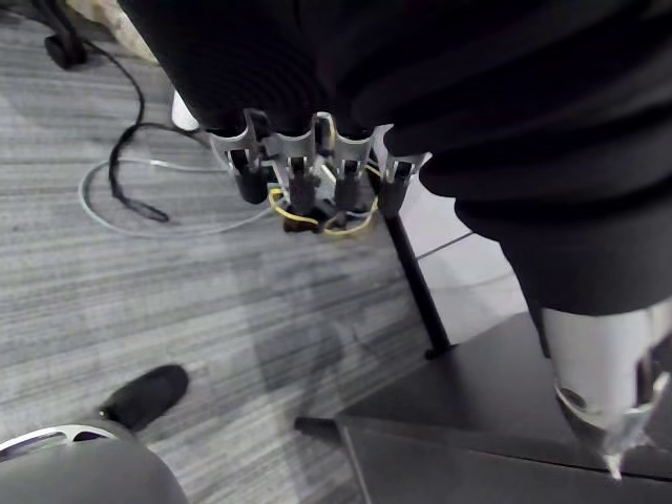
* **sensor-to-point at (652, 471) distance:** 17.6 cm
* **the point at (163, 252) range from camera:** 63.0 cm
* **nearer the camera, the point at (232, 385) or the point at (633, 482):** the point at (633, 482)
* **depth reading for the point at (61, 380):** 49.5 cm
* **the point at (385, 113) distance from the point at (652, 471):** 25.0 cm
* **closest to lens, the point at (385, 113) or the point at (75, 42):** the point at (385, 113)
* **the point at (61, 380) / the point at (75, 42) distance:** 61.0 cm
